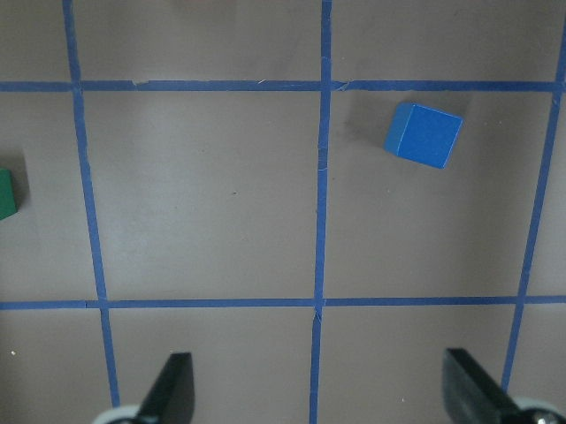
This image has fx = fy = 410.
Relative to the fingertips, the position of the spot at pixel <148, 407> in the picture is lower.
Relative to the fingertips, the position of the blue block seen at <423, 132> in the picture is higher.
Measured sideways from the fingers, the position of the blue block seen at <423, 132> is 0.112 m right.
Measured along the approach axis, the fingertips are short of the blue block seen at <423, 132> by 0.225 m.
